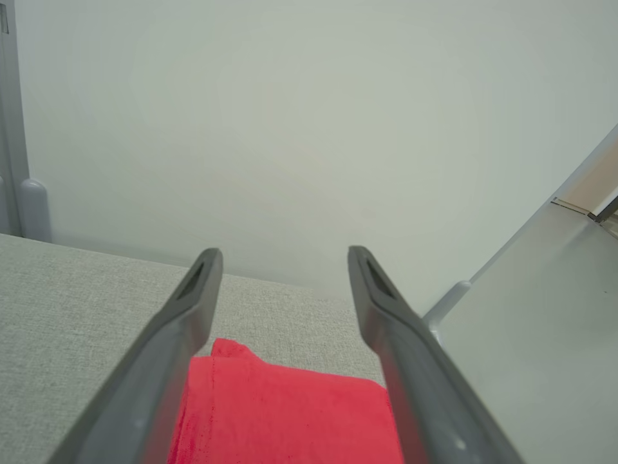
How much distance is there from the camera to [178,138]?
19.38 inches

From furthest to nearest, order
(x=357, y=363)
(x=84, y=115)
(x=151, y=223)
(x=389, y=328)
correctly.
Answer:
(x=151, y=223) → (x=84, y=115) → (x=357, y=363) → (x=389, y=328)

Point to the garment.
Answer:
(279, 412)

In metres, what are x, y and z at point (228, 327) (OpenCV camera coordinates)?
(-0.074, 0.088, 0.286)

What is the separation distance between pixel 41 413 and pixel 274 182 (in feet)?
1.52

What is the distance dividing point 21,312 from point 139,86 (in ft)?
1.17

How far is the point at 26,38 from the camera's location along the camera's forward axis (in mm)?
369

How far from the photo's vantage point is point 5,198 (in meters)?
0.48

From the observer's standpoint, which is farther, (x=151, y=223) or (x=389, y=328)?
(x=151, y=223)

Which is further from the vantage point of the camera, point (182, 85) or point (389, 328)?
point (182, 85)

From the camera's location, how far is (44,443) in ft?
0.54

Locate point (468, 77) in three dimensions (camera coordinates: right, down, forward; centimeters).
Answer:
(23.8, -23.0, 49.4)

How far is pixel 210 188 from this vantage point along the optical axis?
21.93 inches

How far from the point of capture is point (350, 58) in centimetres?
47.7

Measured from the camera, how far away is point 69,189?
0.51 metres

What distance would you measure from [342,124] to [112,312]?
430mm

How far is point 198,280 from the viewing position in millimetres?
90

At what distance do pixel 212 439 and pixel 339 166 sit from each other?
47.6 cm
